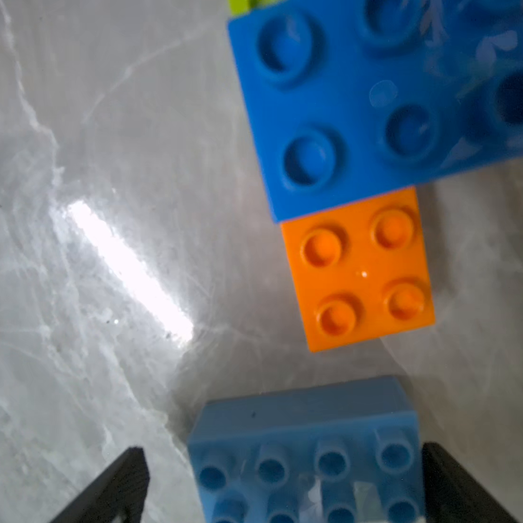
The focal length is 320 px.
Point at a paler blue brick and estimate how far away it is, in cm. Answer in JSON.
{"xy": [307, 474], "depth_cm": 8.7}
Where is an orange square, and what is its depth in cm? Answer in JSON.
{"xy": [359, 270], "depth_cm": 7.9}
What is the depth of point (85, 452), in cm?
11.6
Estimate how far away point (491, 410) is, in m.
0.103
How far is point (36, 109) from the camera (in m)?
0.093
